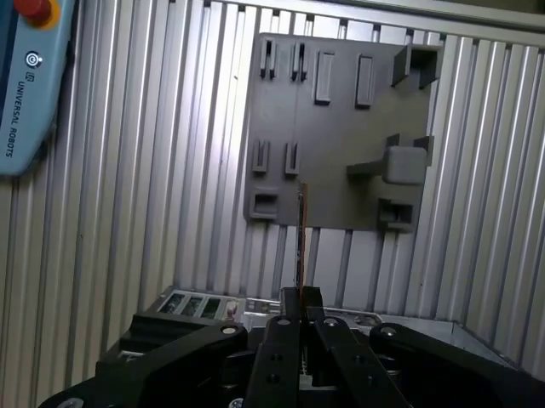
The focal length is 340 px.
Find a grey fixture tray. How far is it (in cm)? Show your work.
Pixel: (337, 122)
Endpoints: (333, 227), (347, 41)
Apparent span = √((347 − 333)² + (227 − 41)²) = 187 px
Actual span ≈ 21.4 cm
Depth = focal length × actual span ÷ apparent span = 340 × 21.4 ÷ 187 = 38.9 cm
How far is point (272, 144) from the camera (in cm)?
38.7
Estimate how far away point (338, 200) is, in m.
0.40
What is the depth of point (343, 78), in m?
0.38
